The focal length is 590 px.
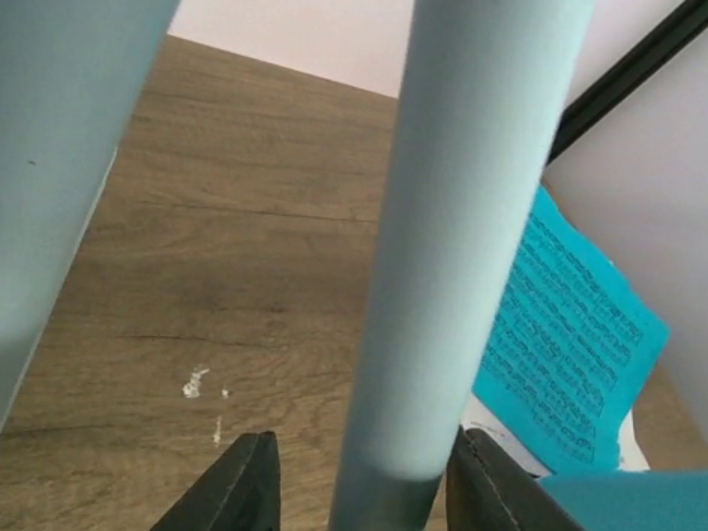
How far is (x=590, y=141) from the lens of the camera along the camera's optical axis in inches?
28.73

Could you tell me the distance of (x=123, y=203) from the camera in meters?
0.337

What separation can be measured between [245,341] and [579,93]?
564 mm

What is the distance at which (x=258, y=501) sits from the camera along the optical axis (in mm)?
83

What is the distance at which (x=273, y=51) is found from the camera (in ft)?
1.639

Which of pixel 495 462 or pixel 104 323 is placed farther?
pixel 104 323

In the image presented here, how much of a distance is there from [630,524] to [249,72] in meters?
0.410

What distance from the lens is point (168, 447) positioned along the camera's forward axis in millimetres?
274

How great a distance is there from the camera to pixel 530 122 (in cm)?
4.3

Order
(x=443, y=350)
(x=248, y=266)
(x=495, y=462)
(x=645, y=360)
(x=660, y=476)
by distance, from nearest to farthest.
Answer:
(x=443, y=350), (x=495, y=462), (x=660, y=476), (x=248, y=266), (x=645, y=360)

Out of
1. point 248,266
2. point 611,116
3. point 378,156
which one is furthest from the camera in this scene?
point 611,116

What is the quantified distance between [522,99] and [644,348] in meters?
0.591

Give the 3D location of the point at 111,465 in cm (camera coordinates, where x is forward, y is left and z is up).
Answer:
(25.5, 10.5, -8.6)

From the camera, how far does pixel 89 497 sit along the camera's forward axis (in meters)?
0.244

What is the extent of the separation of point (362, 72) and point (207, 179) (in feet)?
0.777

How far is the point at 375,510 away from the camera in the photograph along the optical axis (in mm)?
69

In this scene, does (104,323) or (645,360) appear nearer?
(104,323)

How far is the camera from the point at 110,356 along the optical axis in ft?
0.927

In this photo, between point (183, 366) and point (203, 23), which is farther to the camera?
point (203, 23)

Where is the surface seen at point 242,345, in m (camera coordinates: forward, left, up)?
(0.327, 0.062, -0.044)

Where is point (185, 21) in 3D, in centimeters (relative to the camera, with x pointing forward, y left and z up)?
(44.6, 12.9, 18.7)

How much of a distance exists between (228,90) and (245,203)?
0.373 ft

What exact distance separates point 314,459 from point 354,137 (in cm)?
29.6
